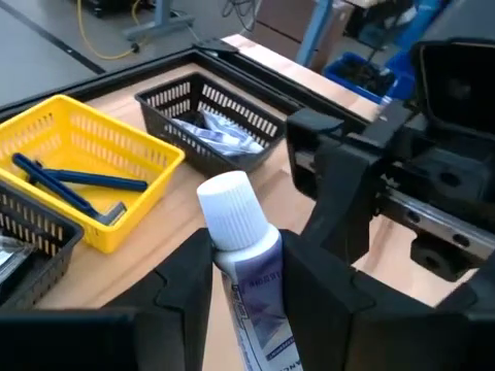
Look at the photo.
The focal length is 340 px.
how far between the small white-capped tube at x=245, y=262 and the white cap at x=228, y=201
17 millimeters
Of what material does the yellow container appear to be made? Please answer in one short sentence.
It appears to be made of plastic.
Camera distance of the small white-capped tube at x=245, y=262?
90 millimeters
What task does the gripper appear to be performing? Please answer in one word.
Grasping
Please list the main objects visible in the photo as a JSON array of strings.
["white-capped bottle", "black gripper", "yellow basket", "black baskets", "dark-handled tools", "table"]
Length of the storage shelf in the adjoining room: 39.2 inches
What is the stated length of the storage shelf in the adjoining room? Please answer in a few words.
39.2 inches
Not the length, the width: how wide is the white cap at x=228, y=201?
16 millimeters
